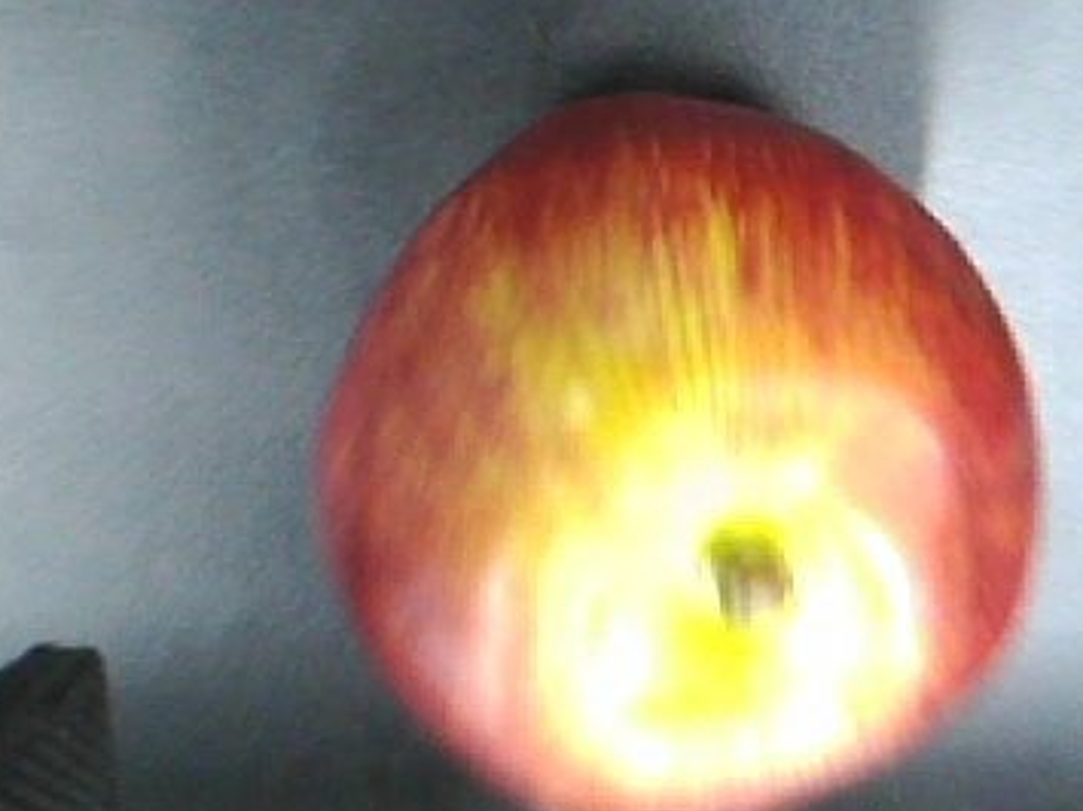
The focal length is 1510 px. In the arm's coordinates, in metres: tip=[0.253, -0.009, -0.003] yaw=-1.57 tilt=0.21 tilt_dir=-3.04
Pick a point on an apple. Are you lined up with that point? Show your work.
Apple: at (678, 471)
Where the gripper would land: (675, 640)
Gap right in the picture ≈ 0.000 m
Gap up in the picture ≈ 0.016 m
Picture right, in the arm's axes = (cos(yaw), sin(yaw)) = (cos(-1.57), sin(-1.57)) = (0.001, -1.000)
Picture up, in the arm's axes = (-sin(yaw), cos(yaw)) = (1.000, 0.001)
Move = gap right × picture right + gap up × picture up = 0.000 × (0.001, -1.000) + 0.016 × (1.000, 0.001) = (0.016, 0.000) m
Target = tip + move = (0.253, -0.009) + (0.016, 0.000) = (0.269, -0.009) m
Distance to move = √(0.016² + 0.000²) = 0.016 m
Lined up (within 0.02 m)? 0.016 < 0.02, so yes
